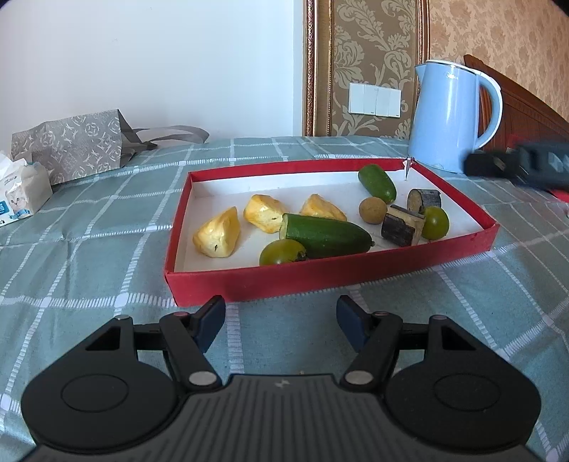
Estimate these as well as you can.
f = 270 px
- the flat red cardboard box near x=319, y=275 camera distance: 18.2 cm
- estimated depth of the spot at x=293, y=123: 75.1 cm
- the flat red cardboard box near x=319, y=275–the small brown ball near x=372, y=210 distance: 11.8 cm
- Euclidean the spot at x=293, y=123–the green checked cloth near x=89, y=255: 68.1 cm
